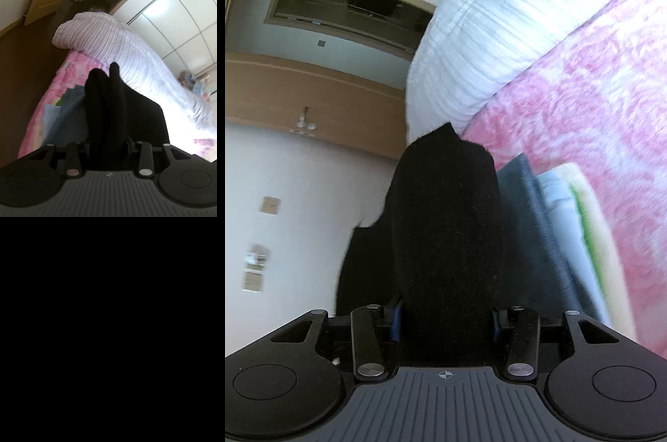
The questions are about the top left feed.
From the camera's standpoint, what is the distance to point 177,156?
77mm

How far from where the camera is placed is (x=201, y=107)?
1272 mm

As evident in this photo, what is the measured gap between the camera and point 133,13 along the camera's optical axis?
4.394ft

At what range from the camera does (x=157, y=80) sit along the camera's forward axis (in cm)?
64.6

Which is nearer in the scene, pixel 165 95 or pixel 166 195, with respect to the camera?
pixel 166 195

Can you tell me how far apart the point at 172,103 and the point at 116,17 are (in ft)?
4.78

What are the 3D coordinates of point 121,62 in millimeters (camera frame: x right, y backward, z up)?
(54, -507, 195)

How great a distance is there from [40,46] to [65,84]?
2.894 feet

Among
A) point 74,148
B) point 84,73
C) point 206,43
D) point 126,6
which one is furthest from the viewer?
point 206,43

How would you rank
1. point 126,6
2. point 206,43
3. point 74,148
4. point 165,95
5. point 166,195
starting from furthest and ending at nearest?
point 206,43
point 126,6
point 165,95
point 74,148
point 166,195

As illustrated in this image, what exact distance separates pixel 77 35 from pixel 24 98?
1.925 ft

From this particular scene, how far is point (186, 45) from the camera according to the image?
1.61 metres

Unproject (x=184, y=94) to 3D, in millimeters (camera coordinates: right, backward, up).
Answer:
(785, -1120, 142)

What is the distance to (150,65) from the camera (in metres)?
0.63

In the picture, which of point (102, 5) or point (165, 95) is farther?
point (102, 5)

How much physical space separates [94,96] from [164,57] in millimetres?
2209

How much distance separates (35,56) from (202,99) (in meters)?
2.08

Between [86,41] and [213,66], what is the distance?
2.67 metres

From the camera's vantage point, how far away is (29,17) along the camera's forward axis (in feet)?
2.65

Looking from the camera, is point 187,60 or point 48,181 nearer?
point 48,181

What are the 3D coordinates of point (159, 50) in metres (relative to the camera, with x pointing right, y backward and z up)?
(0.849, -1.803, 0.972)

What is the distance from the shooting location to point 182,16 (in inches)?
47.60

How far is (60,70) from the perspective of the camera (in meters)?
0.39
